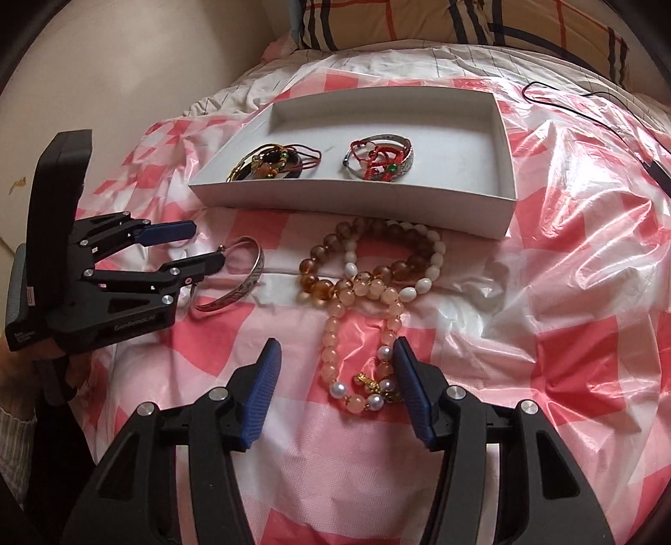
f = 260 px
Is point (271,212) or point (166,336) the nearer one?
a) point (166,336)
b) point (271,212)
a
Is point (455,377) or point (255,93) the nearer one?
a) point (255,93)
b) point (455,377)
b
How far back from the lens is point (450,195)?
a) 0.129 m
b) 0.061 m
a
